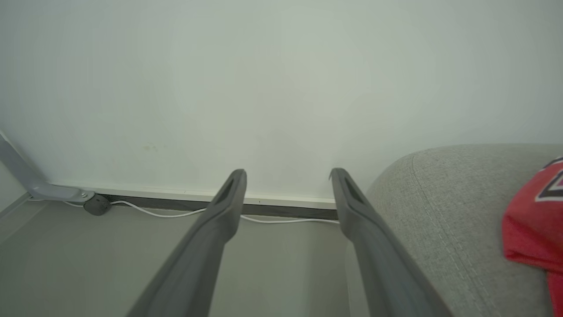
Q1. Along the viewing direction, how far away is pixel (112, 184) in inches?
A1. 21.8

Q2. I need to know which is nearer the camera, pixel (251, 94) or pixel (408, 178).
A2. pixel (408, 178)

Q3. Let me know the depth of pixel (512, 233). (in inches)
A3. 4.9

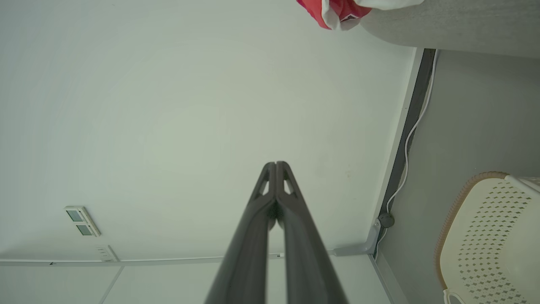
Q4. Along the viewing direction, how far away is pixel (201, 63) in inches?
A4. 21.7

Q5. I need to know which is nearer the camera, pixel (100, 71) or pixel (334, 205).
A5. pixel (100, 71)

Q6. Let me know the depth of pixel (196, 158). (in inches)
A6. 27.1

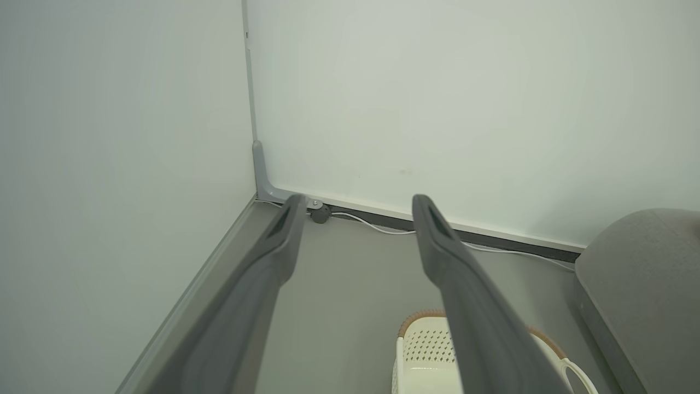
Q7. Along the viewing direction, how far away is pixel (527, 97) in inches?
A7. 21.6

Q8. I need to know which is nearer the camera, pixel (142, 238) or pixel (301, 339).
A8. pixel (142, 238)

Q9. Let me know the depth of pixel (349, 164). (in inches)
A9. 27.2

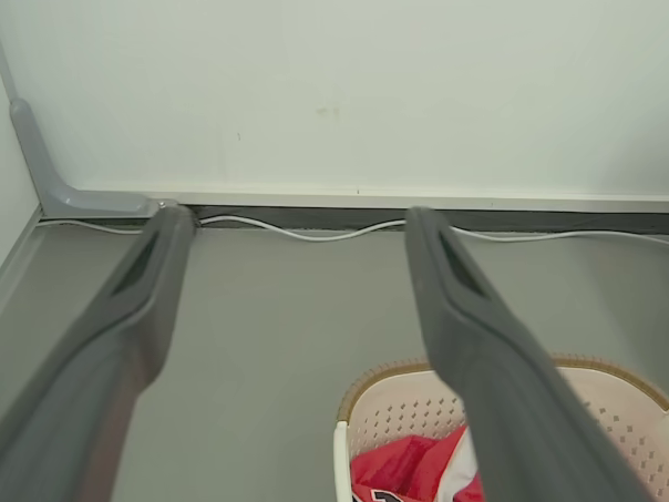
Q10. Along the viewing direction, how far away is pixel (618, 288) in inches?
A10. 29.1

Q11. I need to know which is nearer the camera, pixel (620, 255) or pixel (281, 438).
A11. pixel (281, 438)

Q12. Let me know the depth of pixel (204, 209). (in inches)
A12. 29.5

